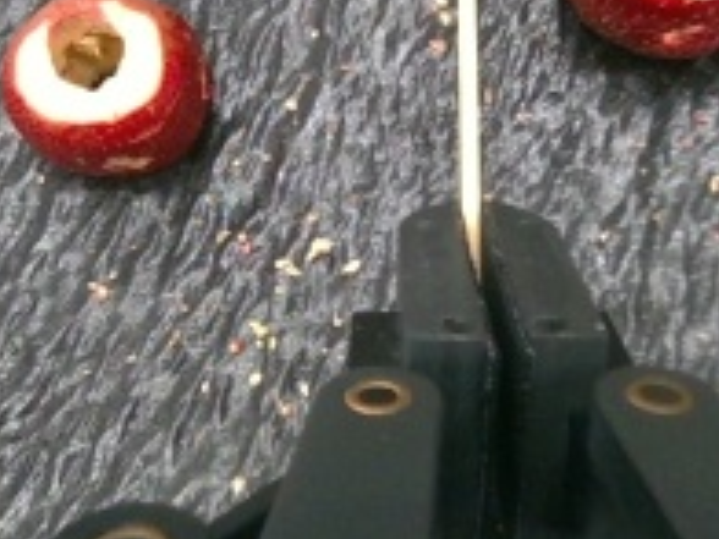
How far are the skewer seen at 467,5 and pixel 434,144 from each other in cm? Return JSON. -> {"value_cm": 2.5}
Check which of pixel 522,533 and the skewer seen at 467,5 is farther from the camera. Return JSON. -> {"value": "skewer seen at 467,5"}
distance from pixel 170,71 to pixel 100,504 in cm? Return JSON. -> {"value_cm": 6.1}
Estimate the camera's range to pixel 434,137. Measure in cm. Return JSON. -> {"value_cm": 12.7}
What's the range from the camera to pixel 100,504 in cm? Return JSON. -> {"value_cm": 11.3}
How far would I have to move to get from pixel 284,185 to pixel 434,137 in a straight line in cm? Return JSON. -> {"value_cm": 2.5}
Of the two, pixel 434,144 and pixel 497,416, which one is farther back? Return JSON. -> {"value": "pixel 434,144"}
